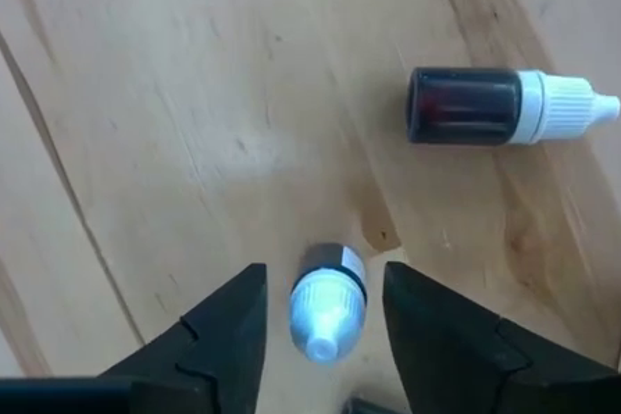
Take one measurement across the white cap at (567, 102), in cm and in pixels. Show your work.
Real size: about 1.4 cm
Edge pixels: (563, 137), (570, 77)
Apparent size = sqrt((570 - 563)^2 + (137 - 77)^2) = 60 px
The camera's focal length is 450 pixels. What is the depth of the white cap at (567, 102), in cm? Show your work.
Distance = focal length * real size / apparent size = 450 * 1.4 / 60 = 10.5 cm
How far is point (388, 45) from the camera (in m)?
0.121
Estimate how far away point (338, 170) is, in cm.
12.7
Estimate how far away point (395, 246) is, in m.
0.129
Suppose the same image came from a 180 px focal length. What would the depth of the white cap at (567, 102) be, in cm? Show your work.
Distance = focal length * real size / apparent size = 180 * 1.4 / 60 = 4.2 cm
